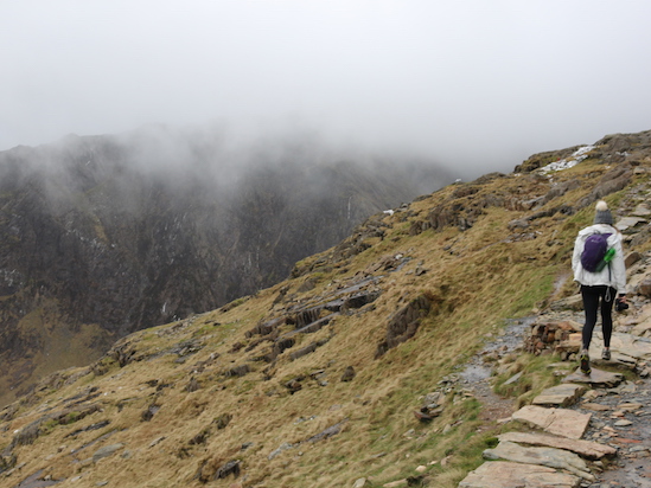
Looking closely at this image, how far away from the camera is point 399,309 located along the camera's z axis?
26007mm

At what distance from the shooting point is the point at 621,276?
11.5m

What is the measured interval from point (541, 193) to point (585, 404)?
43.3 m

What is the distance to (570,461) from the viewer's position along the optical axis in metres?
8.45

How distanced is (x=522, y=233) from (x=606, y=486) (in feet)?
91.4

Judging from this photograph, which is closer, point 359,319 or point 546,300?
point 546,300

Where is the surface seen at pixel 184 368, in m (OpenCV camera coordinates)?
(-16.12, 14.14, 51.69)

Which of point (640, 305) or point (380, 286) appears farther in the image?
point (380, 286)

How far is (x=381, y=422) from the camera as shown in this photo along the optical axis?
54.8ft

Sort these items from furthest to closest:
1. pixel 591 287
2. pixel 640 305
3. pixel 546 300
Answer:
1. pixel 546 300
2. pixel 640 305
3. pixel 591 287

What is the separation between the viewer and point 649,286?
16.3m

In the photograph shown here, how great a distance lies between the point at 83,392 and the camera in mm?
60682

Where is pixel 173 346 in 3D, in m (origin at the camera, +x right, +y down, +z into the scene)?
(-23.79, 15.94, 70.67)

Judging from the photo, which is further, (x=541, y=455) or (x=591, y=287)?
(x=591, y=287)

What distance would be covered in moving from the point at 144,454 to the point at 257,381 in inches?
329

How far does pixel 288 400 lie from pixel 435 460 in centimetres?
1471

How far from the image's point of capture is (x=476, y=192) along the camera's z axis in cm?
5850

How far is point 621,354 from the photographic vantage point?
12442 mm

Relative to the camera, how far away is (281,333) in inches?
1616

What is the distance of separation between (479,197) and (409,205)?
26012mm

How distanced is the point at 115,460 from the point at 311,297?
23.0 meters

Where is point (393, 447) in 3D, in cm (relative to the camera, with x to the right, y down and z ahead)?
(189, 587, 1393)

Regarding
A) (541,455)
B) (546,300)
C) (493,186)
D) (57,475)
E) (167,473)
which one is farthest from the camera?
(493,186)
